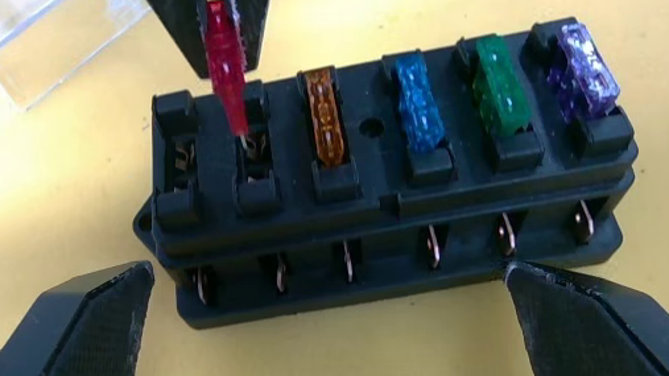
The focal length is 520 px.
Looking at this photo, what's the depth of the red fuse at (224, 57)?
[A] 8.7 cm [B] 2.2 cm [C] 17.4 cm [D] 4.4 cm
[A] 8.7 cm

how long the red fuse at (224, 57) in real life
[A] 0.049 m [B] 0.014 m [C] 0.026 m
[C] 0.026 m

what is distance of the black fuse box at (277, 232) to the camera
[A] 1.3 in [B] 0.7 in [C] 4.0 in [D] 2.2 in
[C] 4.0 in

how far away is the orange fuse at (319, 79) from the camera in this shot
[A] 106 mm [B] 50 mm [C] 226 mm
[A] 106 mm

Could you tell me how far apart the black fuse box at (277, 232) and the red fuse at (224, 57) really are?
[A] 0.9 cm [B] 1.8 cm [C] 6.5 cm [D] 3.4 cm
[D] 3.4 cm

